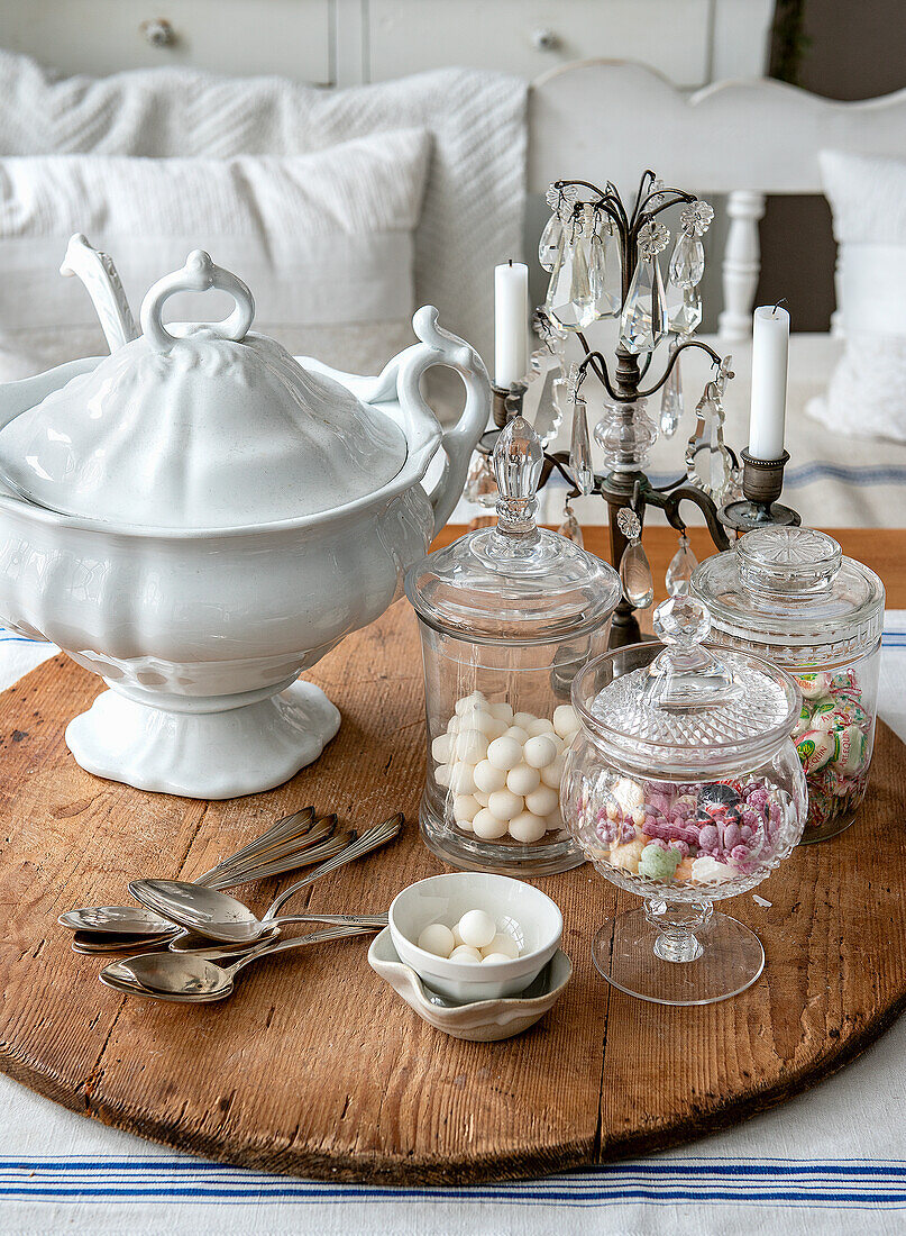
Which is further off, the glass apothecary jar at (506,676) or the scalloped ceramic dish?
Answer:
the glass apothecary jar
Tell me the distance from the viewpoint to the cut glass jar lid at (515,565).
Answer:
1053 mm
Determine whether the silver spoon at (202,969) or the tureen pedestal foot is closer to the camera.
Answer:
the silver spoon
Does the camera see the spot at (766,688) from a shorter distance than the spot at (31,739)? Write 1 for yes and 0 for no.
Answer:
1
Work out how far the tureen pedestal foot at (203,741) is from the silver spoon at (202,969).
Answer:
205 mm
I want to know how far the spot at (888,939) is from the camera.
Answer:
1020 mm
I want to know how far the spot at (139,387) is from the camera.
Answer:
1042 mm
